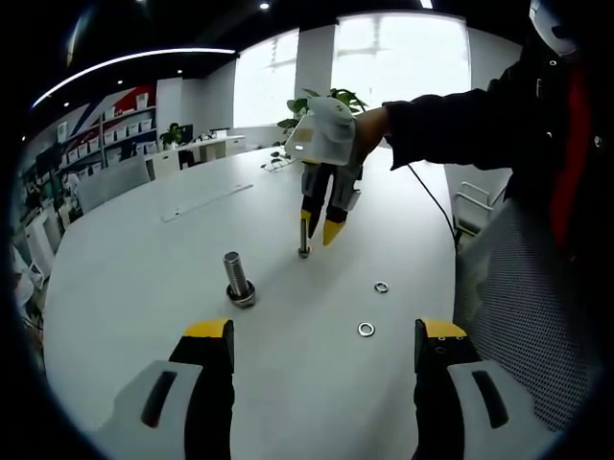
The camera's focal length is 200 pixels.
**Which object, point [447, 229] or point [214, 126], has more distance to the camera?**
Point [214, 126].

**quick check: point [246, 228] or point [323, 254] closer to cam?**
Point [323, 254].

**Depth of point [197, 98] from the viewer in centimetres?**
363.2 centimetres.

**Given point [322, 253] and point [405, 70], return the one closer to the camera.**
Point [322, 253].

**How much distance lies between point [246, 228] and point [214, 126], point to point in centimetres?**
486.2 centimetres.

